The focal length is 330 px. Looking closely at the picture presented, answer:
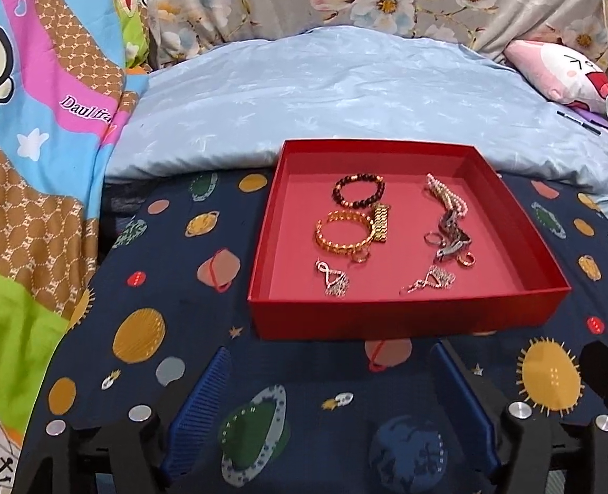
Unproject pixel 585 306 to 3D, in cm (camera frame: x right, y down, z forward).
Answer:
(27.5, 5.6, 22.6)

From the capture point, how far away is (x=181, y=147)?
41.2cm

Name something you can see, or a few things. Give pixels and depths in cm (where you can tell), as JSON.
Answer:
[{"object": "dark bead bracelet", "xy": [358, 191]}, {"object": "gold watch band", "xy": [379, 225]}, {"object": "shallow red box", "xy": [402, 320], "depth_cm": 21.1}, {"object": "navy planet cloth", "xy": [276, 417], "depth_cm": 19.2}, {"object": "pink plush", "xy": [566, 69], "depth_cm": 63.2}, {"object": "pink pearl strand", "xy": [447, 199]}]

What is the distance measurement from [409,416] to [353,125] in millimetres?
382

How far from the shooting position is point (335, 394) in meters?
0.203

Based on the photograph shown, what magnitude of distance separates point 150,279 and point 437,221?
0.991 ft

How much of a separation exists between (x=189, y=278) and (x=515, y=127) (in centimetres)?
57.6

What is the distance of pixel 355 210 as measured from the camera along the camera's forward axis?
34.8cm

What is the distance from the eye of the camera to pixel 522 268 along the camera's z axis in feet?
0.844

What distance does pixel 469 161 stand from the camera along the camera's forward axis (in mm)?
369

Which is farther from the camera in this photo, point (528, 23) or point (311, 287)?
point (528, 23)

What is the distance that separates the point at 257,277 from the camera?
225 millimetres

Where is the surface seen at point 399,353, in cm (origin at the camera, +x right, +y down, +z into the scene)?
(6.9, 7.8, 22.1)

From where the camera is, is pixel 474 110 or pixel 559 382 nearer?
pixel 559 382

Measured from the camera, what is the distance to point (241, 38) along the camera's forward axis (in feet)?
3.184

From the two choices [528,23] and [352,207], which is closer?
[352,207]

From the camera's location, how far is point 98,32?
0.495 m

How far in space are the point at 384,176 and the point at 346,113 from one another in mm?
147
